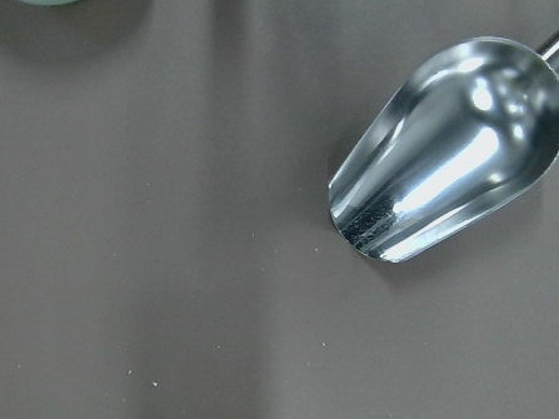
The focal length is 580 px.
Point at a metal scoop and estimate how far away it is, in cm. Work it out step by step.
Position in the image: (474, 126)
Endpoints: (448, 48), (533, 182)
Apparent span = √((533 - 448)² + (182 - 48)²) = 159 px
Actual span ≈ 9.5 cm
Distance = focal length · actual span / apparent span = 580 · 9.5 / 159 = 34.7 cm
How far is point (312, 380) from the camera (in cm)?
38.2
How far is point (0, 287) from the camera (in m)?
0.417
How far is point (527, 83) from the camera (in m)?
0.339
